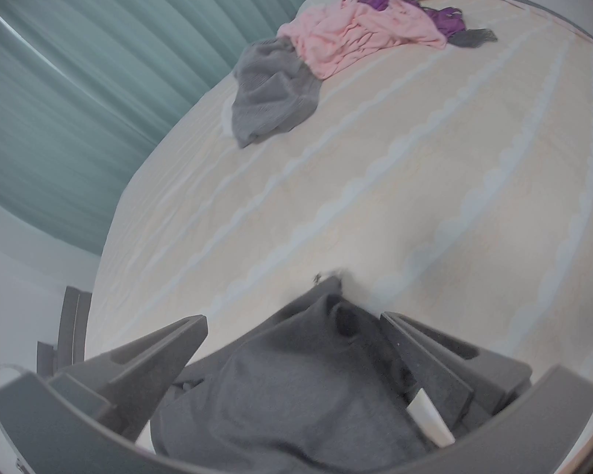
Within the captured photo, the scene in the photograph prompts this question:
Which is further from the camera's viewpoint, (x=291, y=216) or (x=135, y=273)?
(x=135, y=273)

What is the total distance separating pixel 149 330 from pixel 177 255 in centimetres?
12.9

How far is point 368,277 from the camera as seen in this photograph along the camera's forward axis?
126 mm

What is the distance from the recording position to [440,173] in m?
0.121

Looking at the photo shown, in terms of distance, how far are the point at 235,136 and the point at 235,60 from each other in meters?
1.236

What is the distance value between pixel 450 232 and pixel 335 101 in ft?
0.688

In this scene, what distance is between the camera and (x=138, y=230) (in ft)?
1.358

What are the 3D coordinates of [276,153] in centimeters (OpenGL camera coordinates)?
(-2.5, 10.4, -22.5)

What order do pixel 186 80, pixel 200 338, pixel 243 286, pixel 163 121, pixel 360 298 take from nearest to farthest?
pixel 200 338, pixel 360 298, pixel 243 286, pixel 186 80, pixel 163 121

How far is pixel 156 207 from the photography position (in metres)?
0.389

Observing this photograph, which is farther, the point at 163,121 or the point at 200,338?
the point at 163,121

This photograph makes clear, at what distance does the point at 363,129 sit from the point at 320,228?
115 mm

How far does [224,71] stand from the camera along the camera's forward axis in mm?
945

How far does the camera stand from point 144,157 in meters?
1.150

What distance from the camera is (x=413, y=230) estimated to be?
120mm

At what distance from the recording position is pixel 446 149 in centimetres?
12.3

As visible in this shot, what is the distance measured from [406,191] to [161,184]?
56.9 cm

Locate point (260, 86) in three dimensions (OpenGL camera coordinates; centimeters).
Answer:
(-4.8, 20.6, -21.3)

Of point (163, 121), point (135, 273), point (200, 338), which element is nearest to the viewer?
point (200, 338)

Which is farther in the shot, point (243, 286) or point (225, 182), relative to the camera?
point (225, 182)

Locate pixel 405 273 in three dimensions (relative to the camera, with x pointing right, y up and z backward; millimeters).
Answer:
(71, -25, -114)

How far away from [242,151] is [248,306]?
8.89 inches

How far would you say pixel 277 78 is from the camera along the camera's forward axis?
20.6 centimetres
